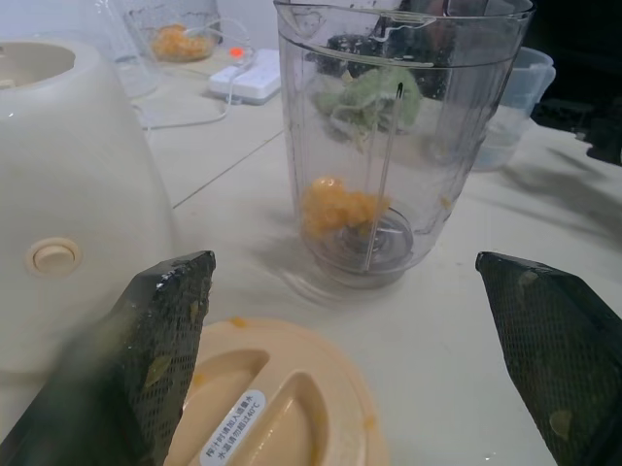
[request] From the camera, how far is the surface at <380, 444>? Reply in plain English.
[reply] That's 17.3cm.
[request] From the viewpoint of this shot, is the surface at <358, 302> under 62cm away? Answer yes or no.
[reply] yes
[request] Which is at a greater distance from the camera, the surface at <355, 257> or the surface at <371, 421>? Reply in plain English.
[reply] That would be the surface at <355, 257>.
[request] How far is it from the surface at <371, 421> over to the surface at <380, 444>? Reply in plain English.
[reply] Best guess: 1.0cm.
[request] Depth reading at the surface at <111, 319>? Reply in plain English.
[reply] Approximately 6.3cm.
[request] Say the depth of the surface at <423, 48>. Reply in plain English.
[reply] It's 15.0cm away.
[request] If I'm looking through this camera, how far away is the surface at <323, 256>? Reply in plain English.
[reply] Around 26.1cm.
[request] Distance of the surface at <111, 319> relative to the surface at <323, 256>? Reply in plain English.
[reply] About 20.3cm apart.
